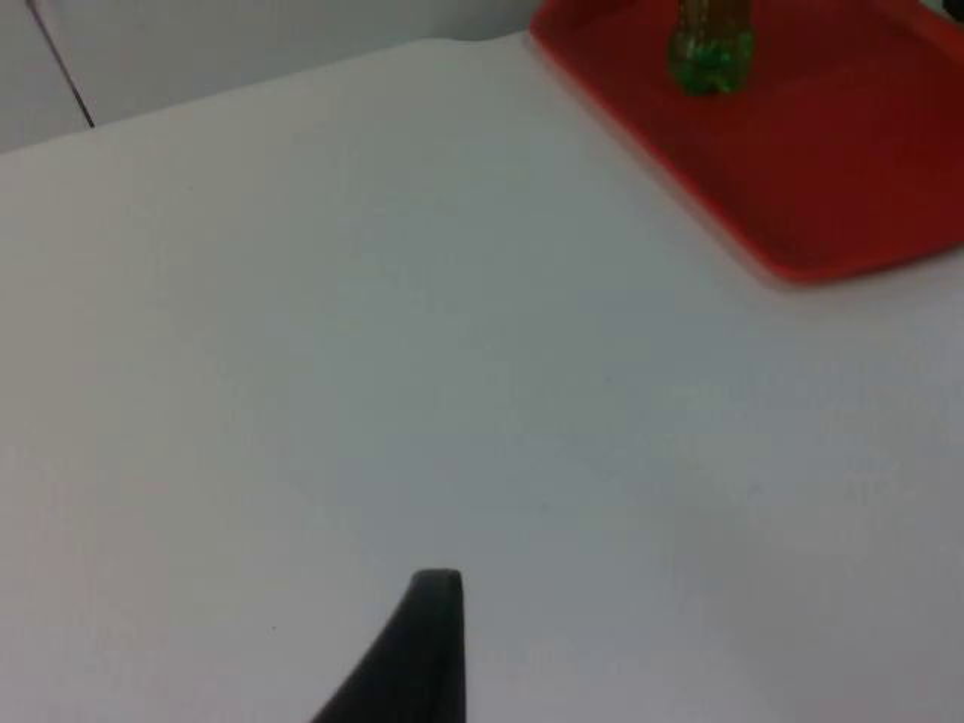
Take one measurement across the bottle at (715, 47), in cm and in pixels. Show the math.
True size ≈ 5.6 cm
Endpoints: (669, 47), (752, 47)
Apparent size = 752 - 669 = 83 px
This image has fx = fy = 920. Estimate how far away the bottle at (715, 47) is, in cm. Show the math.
Distance = focal length · true size / apparent size = 920 · 5.6 / 83 = 62.1 cm
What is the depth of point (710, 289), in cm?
53.7
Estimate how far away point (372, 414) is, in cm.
49.9
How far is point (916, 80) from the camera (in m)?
0.644
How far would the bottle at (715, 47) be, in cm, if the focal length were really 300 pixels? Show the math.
Distance = focal length · true size / apparent size = 300 · 5.6 / 83 = 20.2 cm
